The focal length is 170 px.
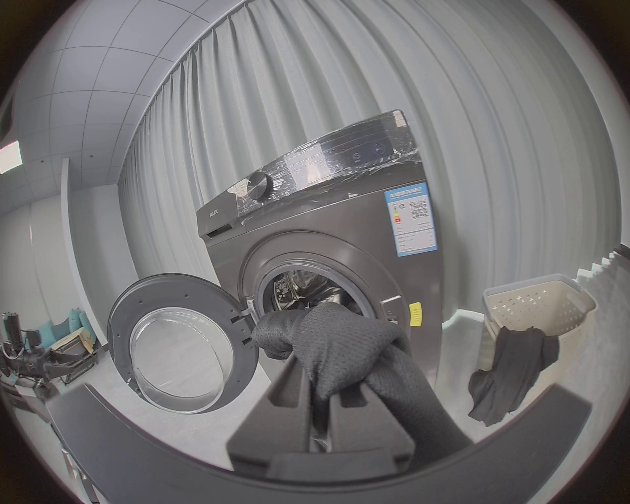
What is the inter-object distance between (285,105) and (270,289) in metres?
0.995

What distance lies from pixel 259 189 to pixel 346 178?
0.583ft

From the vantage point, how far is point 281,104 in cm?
77.3

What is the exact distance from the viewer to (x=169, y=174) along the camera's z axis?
1263 millimetres

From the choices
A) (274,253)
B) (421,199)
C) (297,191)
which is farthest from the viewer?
(274,253)

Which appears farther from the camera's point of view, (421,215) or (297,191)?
(297,191)

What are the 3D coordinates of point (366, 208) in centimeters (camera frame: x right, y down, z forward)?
(8.5, -7.2, 27.8)

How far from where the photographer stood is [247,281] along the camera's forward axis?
0.462 meters

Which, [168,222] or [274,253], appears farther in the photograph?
[168,222]

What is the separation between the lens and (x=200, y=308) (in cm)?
39.6

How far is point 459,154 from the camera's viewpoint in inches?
22.77

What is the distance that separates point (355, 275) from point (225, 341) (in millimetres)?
411

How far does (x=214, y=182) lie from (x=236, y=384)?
1218mm

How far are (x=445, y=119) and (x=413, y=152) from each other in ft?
2.452

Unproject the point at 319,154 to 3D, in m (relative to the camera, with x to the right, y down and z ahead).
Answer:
(0.007, -0.175, 0.281)

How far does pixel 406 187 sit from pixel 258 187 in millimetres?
278

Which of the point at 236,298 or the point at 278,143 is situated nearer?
the point at 236,298

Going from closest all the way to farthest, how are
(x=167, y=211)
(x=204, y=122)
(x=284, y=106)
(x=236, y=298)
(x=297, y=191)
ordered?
1. (x=297, y=191)
2. (x=236, y=298)
3. (x=284, y=106)
4. (x=204, y=122)
5. (x=167, y=211)

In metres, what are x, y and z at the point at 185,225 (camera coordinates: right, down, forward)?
(-1.182, -0.232, 1.306)

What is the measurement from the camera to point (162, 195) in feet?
4.567

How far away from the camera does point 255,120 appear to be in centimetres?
85.7

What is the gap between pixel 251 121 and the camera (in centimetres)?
85.2

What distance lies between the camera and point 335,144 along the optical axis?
0.266 meters
